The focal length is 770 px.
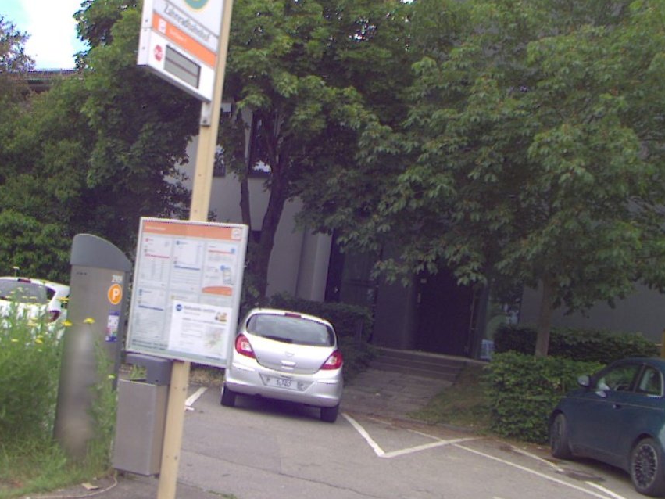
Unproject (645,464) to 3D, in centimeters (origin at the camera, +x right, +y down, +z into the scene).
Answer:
(352, 236, 913)

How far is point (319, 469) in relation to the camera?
743 cm

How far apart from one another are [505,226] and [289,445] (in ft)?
18.4

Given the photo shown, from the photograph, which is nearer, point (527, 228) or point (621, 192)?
point (621, 192)

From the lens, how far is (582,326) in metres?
19.0

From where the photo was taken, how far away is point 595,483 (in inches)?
362

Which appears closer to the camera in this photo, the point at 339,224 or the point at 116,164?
the point at 339,224

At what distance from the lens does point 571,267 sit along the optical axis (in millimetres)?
12101

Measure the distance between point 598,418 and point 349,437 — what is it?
10.5 feet

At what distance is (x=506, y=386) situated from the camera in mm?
13170

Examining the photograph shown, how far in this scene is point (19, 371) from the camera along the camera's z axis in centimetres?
550

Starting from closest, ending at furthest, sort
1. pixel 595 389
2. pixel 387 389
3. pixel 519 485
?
pixel 519 485
pixel 595 389
pixel 387 389

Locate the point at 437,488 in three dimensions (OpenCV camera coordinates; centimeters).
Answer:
(100, 222, 748)

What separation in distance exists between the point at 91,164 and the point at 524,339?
10.4 meters

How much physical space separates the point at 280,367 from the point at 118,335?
505cm

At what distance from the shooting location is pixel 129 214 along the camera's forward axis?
18.6 metres

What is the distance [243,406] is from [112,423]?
5.84 m

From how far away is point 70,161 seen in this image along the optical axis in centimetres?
1727

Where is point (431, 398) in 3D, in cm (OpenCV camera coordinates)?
(196, 289, 1569)

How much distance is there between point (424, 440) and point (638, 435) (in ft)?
8.79

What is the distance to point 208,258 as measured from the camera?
4680mm

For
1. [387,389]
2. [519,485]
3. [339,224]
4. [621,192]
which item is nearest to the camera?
[519,485]
